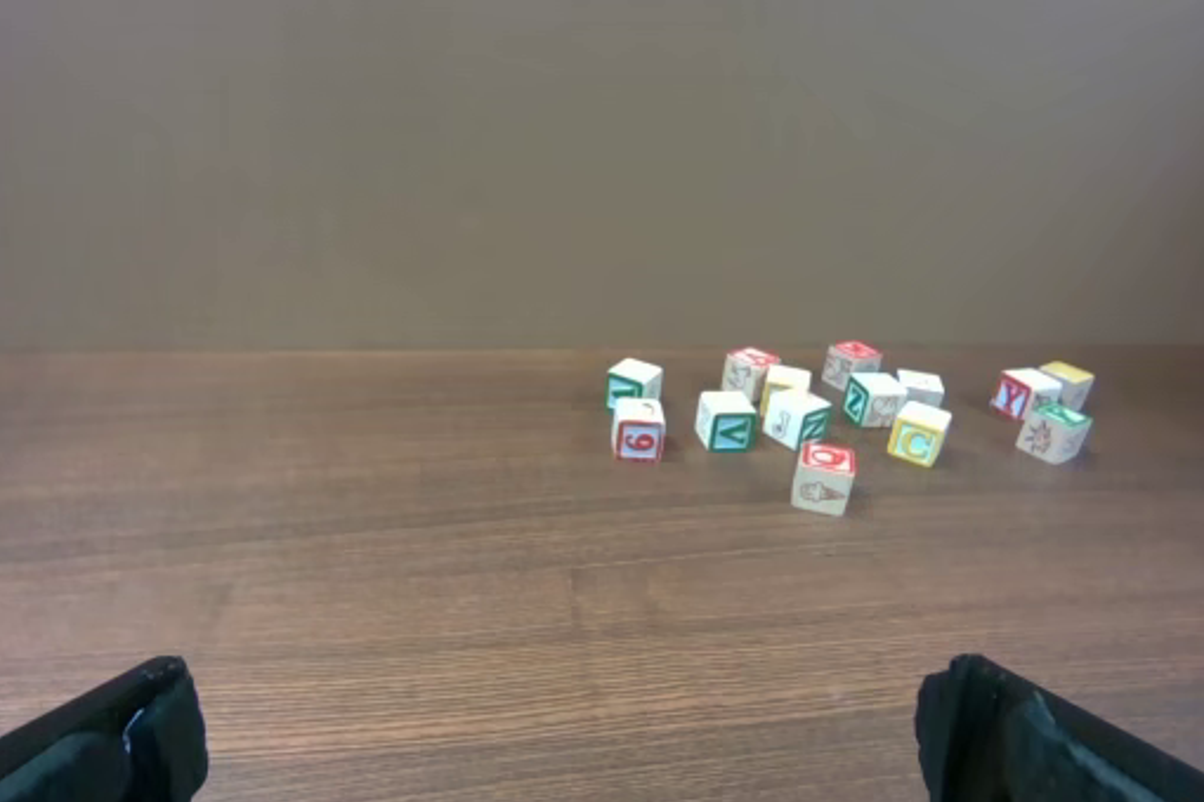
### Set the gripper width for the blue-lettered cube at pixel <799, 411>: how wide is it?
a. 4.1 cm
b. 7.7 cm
a

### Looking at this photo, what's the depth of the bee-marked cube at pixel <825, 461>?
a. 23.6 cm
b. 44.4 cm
b

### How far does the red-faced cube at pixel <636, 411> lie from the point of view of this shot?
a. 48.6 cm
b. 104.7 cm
a

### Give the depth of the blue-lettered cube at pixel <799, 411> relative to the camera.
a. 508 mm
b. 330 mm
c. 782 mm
a

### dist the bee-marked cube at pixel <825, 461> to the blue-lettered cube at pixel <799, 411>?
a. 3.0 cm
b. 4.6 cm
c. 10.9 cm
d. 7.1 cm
d

